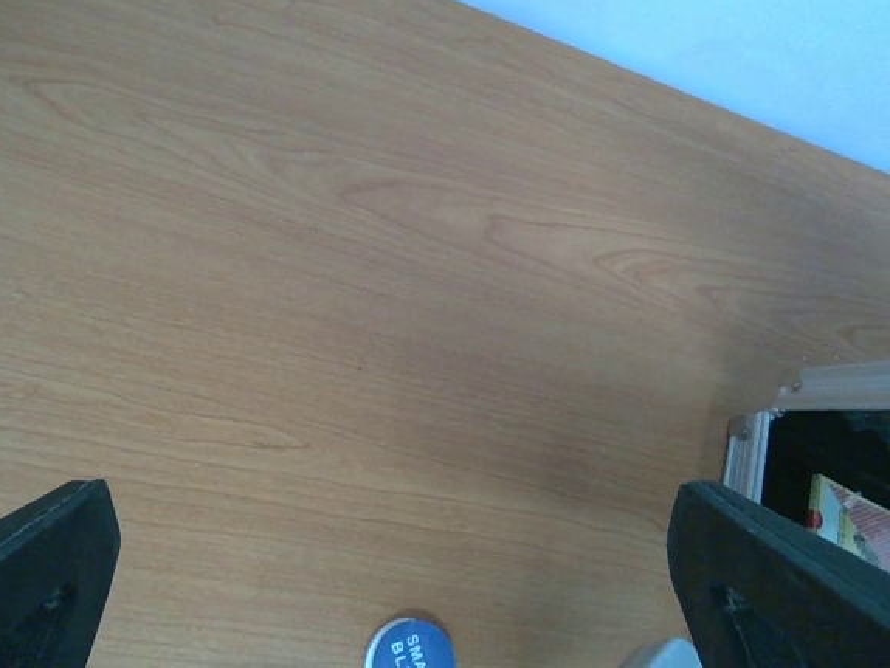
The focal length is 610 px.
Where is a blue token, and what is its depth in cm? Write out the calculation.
Position in the image: (410, 643)
Edges: (371, 643), (450, 643)
Size in the image = 450 - 371 = 79 px
Physical size ≈ 4.4 cm
Depth = focal length · physical size / size in the image = 610 · 4.4 / 79 = 34.0 cm
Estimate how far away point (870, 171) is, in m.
0.598
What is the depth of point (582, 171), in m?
0.482
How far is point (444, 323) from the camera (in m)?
0.402
